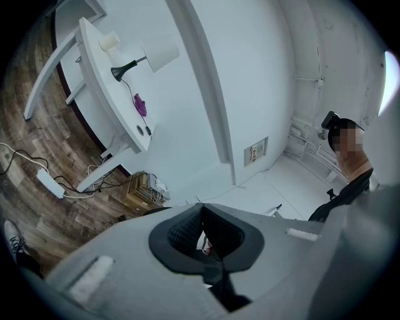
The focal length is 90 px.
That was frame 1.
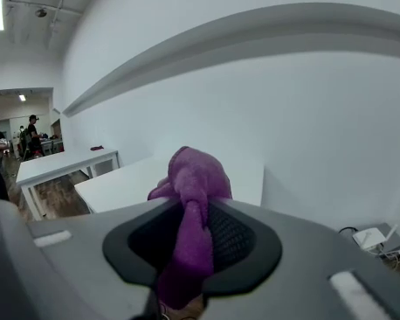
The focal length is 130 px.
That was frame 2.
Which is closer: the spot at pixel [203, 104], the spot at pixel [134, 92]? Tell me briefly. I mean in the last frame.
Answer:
The spot at pixel [203, 104], by the look of it.
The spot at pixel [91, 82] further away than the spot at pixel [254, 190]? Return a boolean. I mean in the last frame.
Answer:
True
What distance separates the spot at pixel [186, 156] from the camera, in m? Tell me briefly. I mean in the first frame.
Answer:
The spot at pixel [186, 156] sits about 1.2m away.
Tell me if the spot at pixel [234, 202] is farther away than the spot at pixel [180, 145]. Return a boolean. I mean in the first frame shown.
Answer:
True
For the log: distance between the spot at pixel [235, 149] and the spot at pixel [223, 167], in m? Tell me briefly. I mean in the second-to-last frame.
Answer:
That's roughly 0.4m.
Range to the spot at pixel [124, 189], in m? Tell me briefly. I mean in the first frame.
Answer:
Approximately 0.9m.
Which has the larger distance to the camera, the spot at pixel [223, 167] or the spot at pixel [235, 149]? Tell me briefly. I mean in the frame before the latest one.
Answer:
It's the spot at pixel [223, 167].
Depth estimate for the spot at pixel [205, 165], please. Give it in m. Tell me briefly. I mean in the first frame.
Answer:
Looks like 1.4m.
